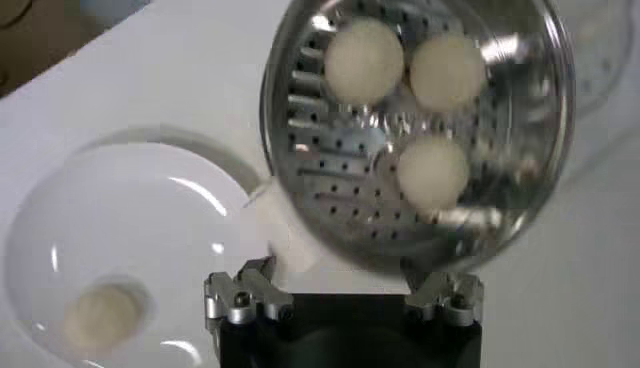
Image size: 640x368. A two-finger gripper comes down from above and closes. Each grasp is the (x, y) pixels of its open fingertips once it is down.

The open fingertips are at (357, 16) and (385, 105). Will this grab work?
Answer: Yes

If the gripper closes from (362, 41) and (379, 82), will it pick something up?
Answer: No

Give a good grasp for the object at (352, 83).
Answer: [[337, 22], [385, 105]]

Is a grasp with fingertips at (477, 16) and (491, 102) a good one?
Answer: No

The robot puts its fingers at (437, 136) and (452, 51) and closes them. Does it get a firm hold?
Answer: No

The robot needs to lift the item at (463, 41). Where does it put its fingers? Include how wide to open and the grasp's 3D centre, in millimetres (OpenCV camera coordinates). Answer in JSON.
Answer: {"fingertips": [[430, 30], [453, 116]], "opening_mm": 90, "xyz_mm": [122, -114, 336]}

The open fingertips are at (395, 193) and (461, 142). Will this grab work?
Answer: Yes

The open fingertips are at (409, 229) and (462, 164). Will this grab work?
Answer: No

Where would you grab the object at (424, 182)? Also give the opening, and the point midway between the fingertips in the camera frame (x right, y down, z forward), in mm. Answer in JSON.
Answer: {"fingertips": [[416, 212], [447, 132]], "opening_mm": 89, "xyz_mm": [113, -13, 341]}

